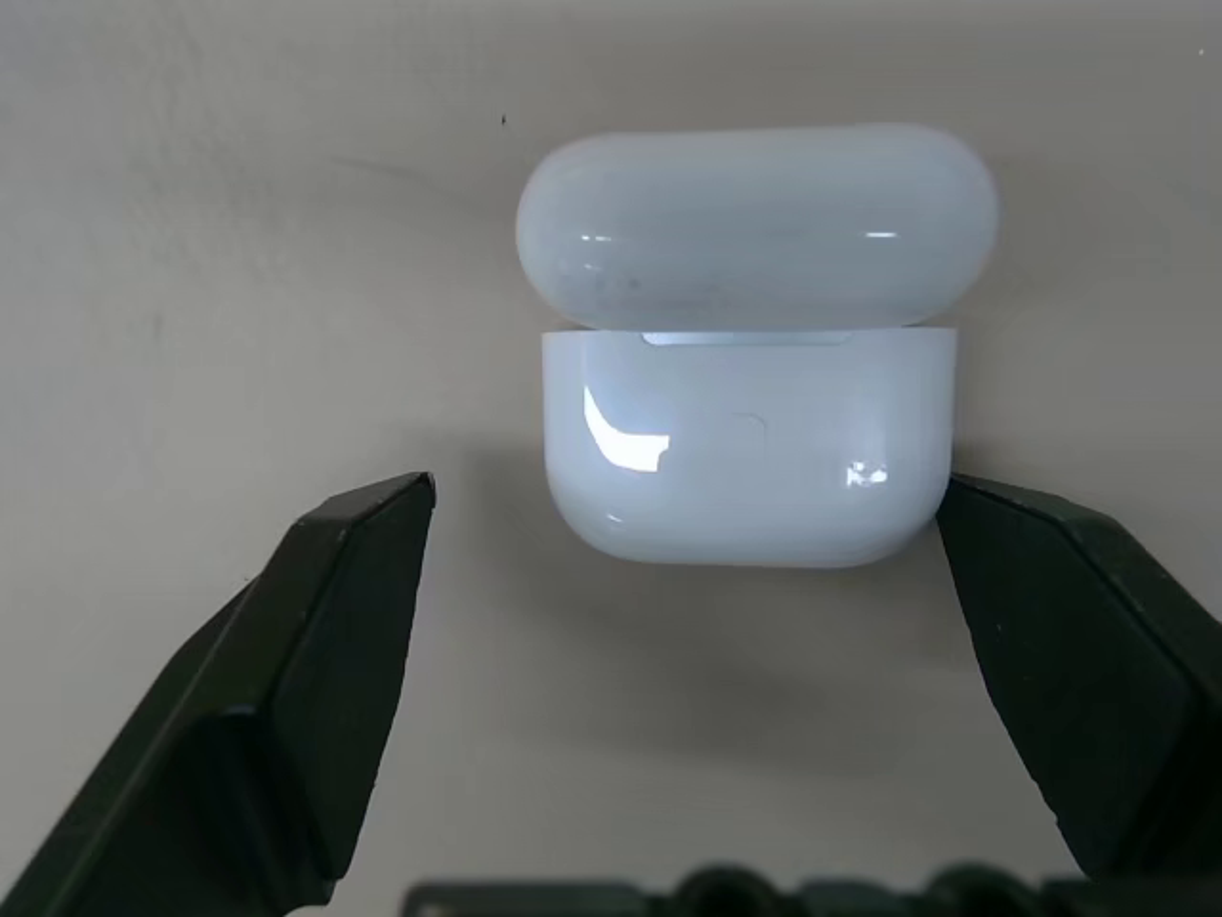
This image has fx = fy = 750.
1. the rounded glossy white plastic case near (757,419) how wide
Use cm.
4.8 cm
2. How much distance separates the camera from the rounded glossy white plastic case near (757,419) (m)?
0.085 m
